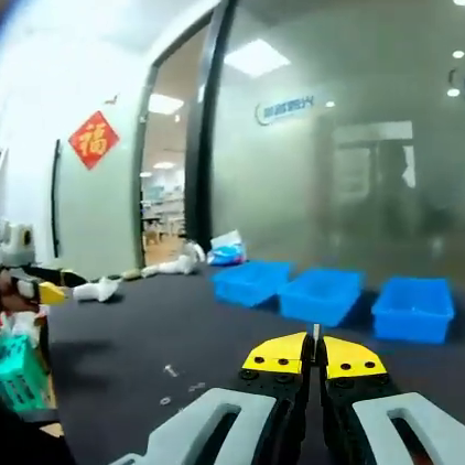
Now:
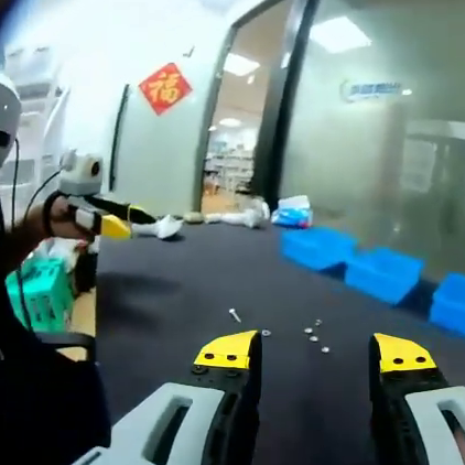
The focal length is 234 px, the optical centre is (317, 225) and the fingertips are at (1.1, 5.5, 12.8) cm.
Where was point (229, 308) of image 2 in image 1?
[166, 365]
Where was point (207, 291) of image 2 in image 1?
[150, 349]
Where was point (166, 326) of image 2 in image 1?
[115, 391]
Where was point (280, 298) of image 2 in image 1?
[216, 344]
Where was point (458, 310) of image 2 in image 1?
[404, 317]
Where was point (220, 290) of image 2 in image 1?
[162, 346]
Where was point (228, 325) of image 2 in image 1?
[172, 381]
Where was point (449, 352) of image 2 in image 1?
[401, 364]
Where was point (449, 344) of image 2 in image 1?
[400, 355]
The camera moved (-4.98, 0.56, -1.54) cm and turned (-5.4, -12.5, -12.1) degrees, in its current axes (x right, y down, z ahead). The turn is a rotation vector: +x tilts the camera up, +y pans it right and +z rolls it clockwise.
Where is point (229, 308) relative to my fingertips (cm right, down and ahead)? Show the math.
Match in image 1: (166, 365)
Lens distortion: too large to triangulate
Depth ≈ 29.0 cm
Right of the camera ≈ -11.9 cm
Down from the camera ≈ 11.3 cm
From the fingertips = (right, down, depth) − fingertips = (-11.9, 11.3, 29.0) − (1.1, 5.5, 12.8) = (-13.0, 5.8, 16.2) cm
Between the fingers? no
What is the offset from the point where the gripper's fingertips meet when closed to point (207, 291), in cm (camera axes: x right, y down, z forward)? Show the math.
Match in image 1: (150, 349)
Lens distortion: too large to triangulate
Depth ≈ 31.8 cm
Right of the camera ≈ -16.6 cm
Down from the camera ≈ 10.0 cm
From the fingertips = (right, down, depth) − fingertips = (-16.6, 10.0, 31.8) − (1.1, 5.5, 12.8) = (-17.7, 4.5, 19.0) cm
Between the fingers? no
